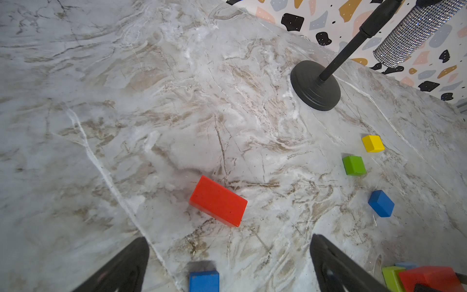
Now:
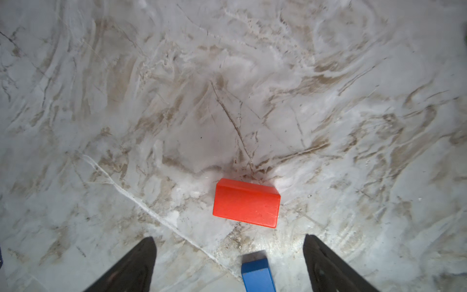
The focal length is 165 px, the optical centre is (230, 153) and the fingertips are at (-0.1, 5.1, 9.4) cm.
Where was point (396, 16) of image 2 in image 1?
[316, 134]
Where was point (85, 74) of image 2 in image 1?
[118, 61]
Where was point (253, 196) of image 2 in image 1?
[228, 195]
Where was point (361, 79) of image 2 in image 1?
[299, 156]
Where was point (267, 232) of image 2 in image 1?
[223, 243]
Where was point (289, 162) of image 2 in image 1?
[252, 188]
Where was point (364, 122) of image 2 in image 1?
[299, 180]
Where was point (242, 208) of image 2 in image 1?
[217, 201]
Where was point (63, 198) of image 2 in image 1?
[4, 135]
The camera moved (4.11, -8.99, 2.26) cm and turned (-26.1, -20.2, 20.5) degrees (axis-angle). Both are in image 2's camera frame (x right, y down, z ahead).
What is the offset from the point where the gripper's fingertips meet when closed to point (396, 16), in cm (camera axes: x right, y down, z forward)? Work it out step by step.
Same point in image 1: (316, 134)
Lens distortion: small, but non-square pixels can throw off triangulation
Depth by eye ≈ 15.9 cm
Right of the camera ≈ 16.0 cm
Down from the camera ≈ -12.4 cm
Offset = (right, down, depth) - fingertips = (16.0, -12.4, 15.9) - (-0.1, 5.1, 9.4) = (16.1, -17.5, 6.5) cm
If I closed now, would that point be between the fingertips? no
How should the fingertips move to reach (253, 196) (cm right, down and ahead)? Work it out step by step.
Same point in image 1: (228, 195)
Lens distortion: small
With the camera's turn undone = (228, 195) rotated by (26.1, 20.2, -20.5) degrees = (290, 106)
Parallax in y = 106 - 196 = -90 px
Pixels from centre = 106 - 153 = -47 px
Depth = (focal length × move down - pixels from centre × move ahead) / parallax = (165 × (-8.99) - (-47) × 2.26) / (-90) = (-1483.35 - (-106.22)) / (-90) = -1377.13 / (-90) = 15.3 cm
Right of the camera ≈ 2.1 cm
Down from the camera ≈ 3.7 cm
Offset = (right, down, depth) - fingertips = (2.1, 3.7, 15.3) - (-0.1, 5.1, 9.4) = (2.2, -1.4, 5.9) cm
If I closed now, would that point be between the fingertips? no
